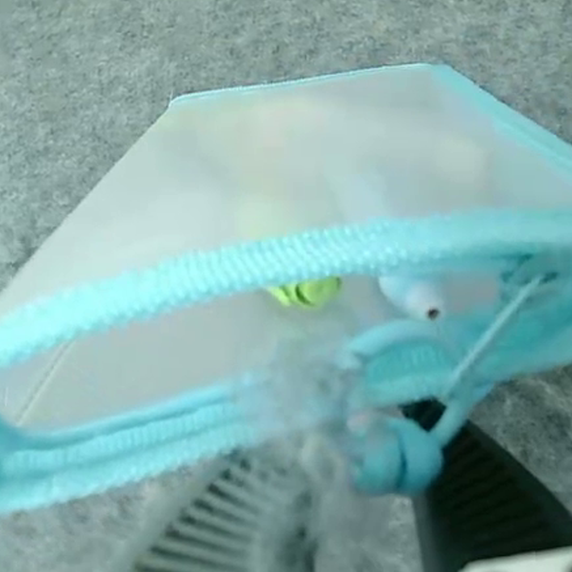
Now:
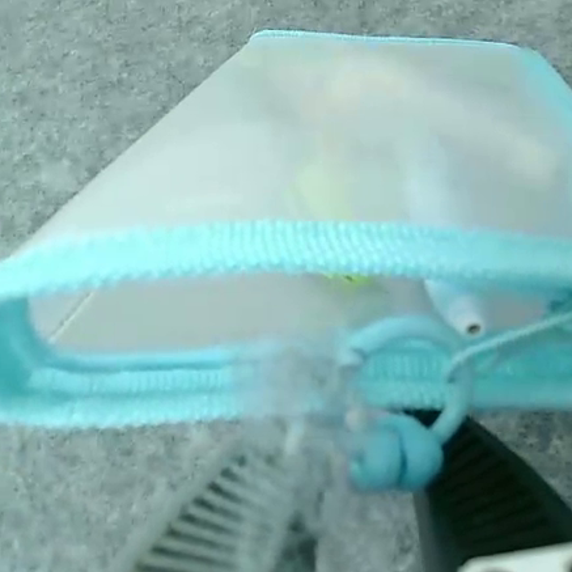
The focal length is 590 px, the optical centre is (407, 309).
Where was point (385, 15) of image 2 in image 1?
[299, 56]
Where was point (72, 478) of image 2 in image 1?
[30, 551]
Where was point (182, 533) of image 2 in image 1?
on the gripper
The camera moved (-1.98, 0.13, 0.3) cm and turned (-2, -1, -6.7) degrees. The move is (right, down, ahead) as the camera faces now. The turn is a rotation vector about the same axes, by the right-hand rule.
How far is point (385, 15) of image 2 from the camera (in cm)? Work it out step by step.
Same point in image 1: (299, 56)
Lens distortion: small
With the camera's turn undone = (299, 56) rotated by (2, 1, 6.7) degrees = (340, 21)
Parallax in x = 340 - 385 = -45 px
Pixels from centre = 340 - 407 = -67 px
Depth = (focal length * move right - pixels from centre * move ahead) / parallax = (590 * (-1.98) - (-67) * 0.3) / (-45) = (-1168.2 - (-20.1)) / (-45) = -1148.1 / (-45) = 25.5 cm
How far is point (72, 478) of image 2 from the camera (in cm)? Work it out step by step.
Same point in image 1: (30, 551)
Lens distortion: small
With the camera's turn undone = (30, 551) rotated by (2, 1, 6.7) degrees = (25, 481)
Parallax in x = 25 - 72 = -47 px
Pixels from centre = 25 - 407 = -382 px
Depth = (focal length * move right - pixels from centre * move ahead) / parallax = (590 * (-1.98) - (-382) * 0.3) / (-47) = (-1168.2 - (-114.6)) / (-47) = -1053.6 / (-47) = 22.4 cm
